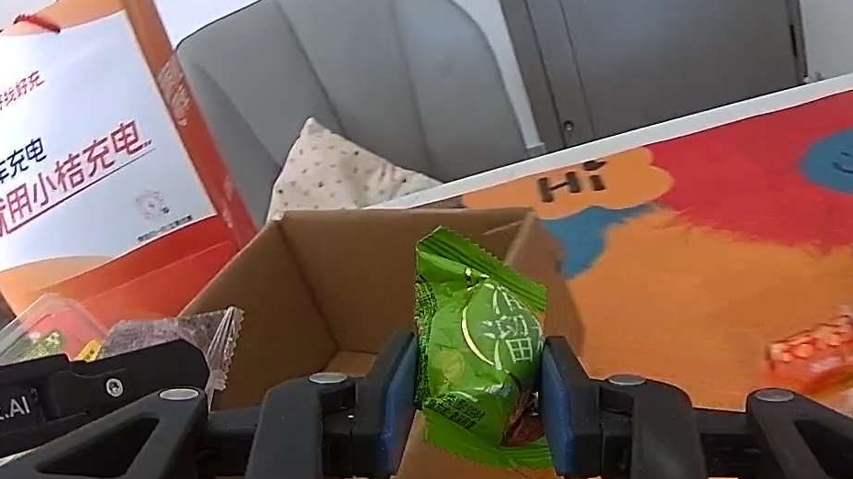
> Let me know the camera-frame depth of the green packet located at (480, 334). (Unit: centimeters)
13.3
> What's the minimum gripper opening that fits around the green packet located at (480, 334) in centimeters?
2.4
